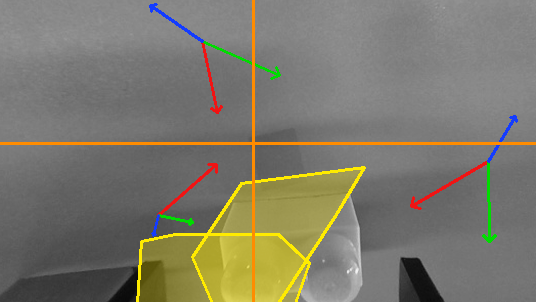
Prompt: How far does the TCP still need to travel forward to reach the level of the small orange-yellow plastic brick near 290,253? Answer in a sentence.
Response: In the pointing direction, the distance still to close between the jaws and the small orange-yellow plastic brick near 290,253 is 0.8 inches.

